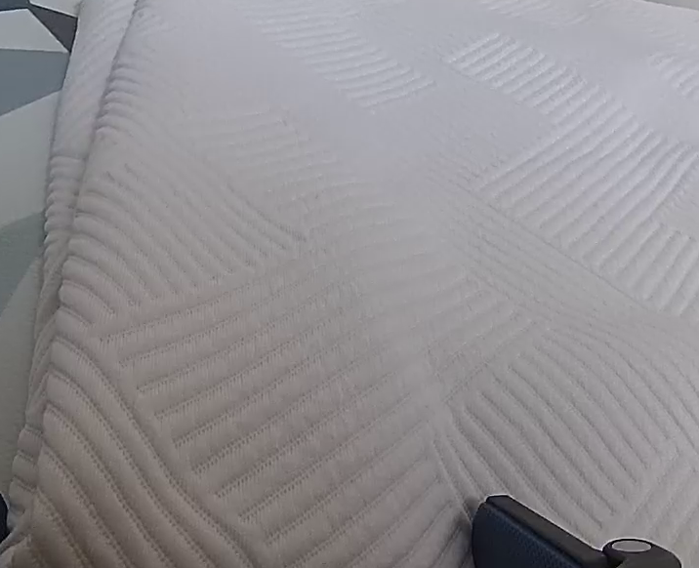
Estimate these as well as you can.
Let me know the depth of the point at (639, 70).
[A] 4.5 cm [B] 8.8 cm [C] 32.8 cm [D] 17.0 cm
[C]
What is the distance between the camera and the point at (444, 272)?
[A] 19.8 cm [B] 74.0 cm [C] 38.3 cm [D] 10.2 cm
[A]
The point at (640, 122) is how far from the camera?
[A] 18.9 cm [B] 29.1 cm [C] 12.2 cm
[B]
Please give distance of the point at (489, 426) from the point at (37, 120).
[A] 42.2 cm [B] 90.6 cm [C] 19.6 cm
[C]
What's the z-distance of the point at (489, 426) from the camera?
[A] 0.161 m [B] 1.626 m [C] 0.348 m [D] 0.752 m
[A]
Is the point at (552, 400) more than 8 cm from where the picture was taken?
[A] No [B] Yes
[B]
